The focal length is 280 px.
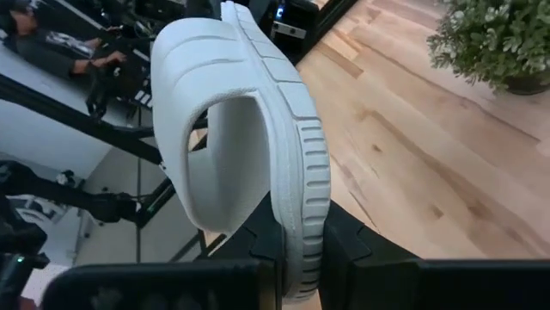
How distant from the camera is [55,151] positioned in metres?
3.824

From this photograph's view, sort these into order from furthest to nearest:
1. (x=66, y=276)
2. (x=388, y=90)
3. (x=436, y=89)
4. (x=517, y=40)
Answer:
(x=388, y=90), (x=436, y=89), (x=517, y=40), (x=66, y=276)

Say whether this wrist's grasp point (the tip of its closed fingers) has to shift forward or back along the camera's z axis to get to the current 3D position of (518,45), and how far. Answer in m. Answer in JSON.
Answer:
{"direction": "forward", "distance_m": 0.157}

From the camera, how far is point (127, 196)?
2.986 feet

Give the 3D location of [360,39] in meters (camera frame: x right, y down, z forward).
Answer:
(0.198, -0.260, 0.637)

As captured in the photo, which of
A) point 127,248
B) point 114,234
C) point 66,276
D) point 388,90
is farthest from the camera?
point 114,234

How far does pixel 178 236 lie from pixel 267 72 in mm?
2532

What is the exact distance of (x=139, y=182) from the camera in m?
3.150

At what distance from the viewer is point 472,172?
1.244ft

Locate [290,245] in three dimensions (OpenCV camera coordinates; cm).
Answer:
(0.5, 2.7, 8.1)

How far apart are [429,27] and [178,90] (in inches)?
22.72

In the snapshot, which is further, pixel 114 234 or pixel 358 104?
pixel 114 234

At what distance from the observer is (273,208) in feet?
0.270

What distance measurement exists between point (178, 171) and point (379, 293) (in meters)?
0.097

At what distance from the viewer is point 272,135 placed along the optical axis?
0.086 m

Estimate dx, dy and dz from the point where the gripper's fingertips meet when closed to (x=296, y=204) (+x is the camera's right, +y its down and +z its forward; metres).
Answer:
(-0.004, -0.004, -0.027)

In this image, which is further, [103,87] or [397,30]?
[103,87]

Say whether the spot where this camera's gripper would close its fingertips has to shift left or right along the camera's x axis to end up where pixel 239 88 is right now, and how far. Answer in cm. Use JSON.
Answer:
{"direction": "left", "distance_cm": 2.2}

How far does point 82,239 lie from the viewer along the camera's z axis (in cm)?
385.0

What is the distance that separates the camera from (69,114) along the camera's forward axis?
2.110ft

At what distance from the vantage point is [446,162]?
0.407 m

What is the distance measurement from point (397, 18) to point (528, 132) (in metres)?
0.354

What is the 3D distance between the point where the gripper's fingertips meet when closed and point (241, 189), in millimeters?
63

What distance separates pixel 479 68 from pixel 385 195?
22.0cm

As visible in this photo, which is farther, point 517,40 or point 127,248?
point 127,248

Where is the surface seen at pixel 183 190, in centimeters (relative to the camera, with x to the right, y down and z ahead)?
(-4.1, 1.7, 12.8)

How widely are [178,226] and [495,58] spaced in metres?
2.519
